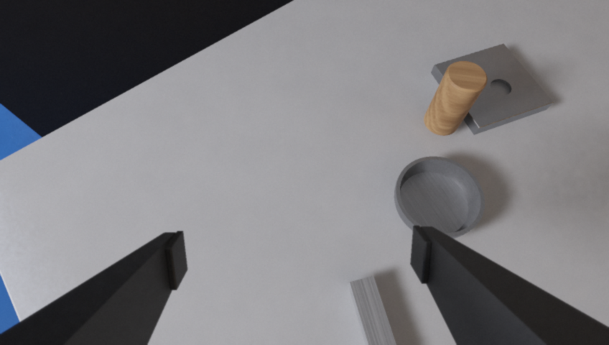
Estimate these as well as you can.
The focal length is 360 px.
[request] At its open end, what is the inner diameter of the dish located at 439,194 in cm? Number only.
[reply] 6
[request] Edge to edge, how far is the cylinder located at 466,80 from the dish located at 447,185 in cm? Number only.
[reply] 3
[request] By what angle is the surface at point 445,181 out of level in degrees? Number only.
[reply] 1
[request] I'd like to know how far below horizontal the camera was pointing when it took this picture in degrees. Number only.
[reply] 63
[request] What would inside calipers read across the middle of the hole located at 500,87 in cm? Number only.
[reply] 2
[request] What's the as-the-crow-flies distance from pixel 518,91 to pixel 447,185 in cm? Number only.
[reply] 12
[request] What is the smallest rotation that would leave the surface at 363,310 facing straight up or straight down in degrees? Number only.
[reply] 0
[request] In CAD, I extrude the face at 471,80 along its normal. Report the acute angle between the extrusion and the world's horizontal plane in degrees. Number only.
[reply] 90
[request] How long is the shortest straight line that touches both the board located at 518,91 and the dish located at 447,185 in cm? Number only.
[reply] 5
